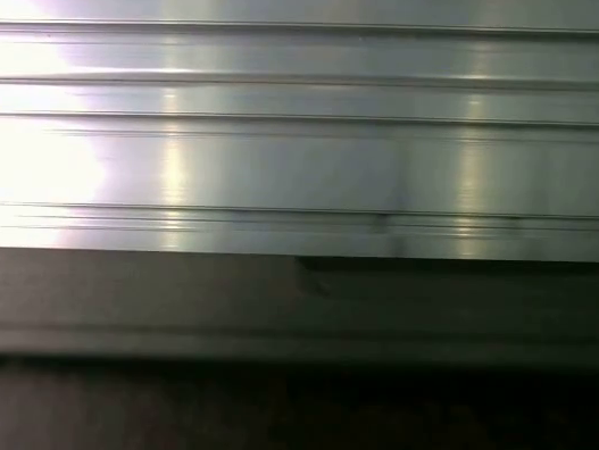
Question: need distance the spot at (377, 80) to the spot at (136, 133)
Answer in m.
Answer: 0.122m

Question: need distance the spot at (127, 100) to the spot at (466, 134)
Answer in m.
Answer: 0.168m

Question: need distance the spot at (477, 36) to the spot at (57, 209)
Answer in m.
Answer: 0.227m

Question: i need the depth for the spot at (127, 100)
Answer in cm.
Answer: 21.7cm

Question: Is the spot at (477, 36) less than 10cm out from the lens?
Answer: no

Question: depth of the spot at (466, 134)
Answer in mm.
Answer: 227mm

